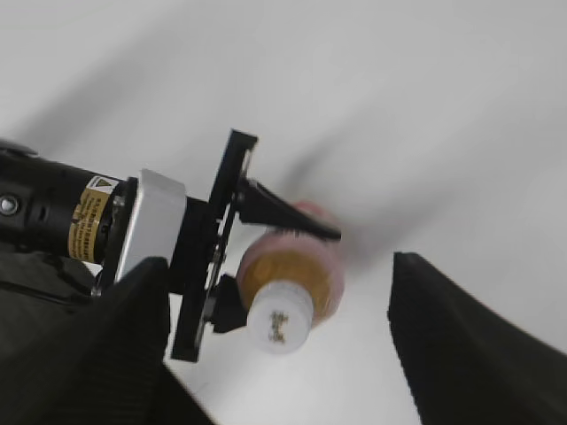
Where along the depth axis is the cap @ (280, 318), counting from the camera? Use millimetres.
~214 mm
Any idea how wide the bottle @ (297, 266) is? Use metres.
~0.066 m
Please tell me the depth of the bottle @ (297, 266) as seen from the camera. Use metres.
~0.260 m
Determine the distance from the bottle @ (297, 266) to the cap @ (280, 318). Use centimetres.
~5.0 cm
